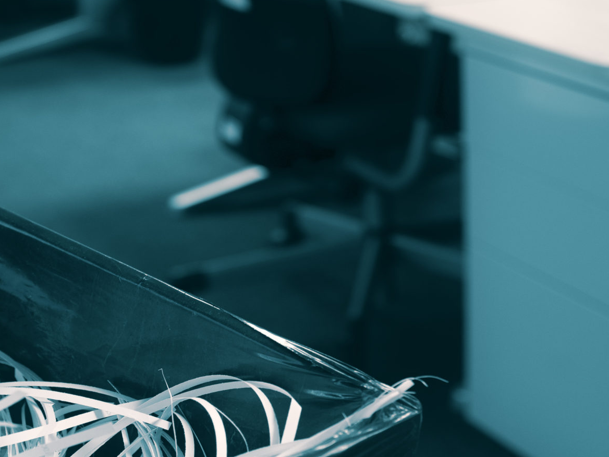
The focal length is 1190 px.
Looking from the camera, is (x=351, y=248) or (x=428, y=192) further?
(x=428, y=192)

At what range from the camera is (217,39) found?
2.17 m

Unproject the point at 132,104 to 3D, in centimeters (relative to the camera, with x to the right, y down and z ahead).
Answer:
(-53, -38, 363)

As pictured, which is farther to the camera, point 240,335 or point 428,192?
point 428,192

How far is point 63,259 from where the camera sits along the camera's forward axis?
734 millimetres

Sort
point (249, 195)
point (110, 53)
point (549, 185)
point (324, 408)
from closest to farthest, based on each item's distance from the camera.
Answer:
1. point (324, 408)
2. point (549, 185)
3. point (249, 195)
4. point (110, 53)

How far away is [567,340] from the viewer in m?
1.62

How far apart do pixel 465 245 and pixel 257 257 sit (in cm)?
44

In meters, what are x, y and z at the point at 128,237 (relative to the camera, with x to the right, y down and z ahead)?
(-0.39, 0.02, 2.63)

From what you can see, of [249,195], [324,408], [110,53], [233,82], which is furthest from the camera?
[110,53]

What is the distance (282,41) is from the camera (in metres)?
2.02

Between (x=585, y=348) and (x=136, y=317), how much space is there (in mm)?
1016

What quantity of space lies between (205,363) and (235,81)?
1486 mm

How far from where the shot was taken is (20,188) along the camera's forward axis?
9.66 feet

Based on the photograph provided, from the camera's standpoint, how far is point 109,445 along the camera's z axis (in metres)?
0.72

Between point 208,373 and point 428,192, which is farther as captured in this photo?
point 428,192

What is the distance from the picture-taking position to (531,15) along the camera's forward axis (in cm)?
160

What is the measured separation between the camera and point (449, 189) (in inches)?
116

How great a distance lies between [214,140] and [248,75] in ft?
3.98

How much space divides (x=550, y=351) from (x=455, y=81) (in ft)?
1.88

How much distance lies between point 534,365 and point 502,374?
90mm

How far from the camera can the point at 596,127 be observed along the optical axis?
58.6 inches

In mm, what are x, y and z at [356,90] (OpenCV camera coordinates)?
(92, -245, 2101)
